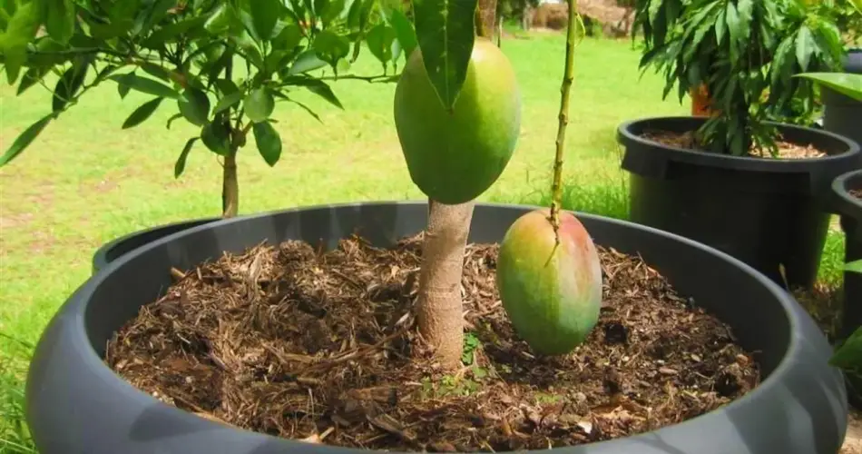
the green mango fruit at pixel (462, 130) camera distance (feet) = 3.1
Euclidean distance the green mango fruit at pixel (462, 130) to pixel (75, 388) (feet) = 1.3
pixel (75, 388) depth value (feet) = 3.4
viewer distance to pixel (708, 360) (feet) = 4.3
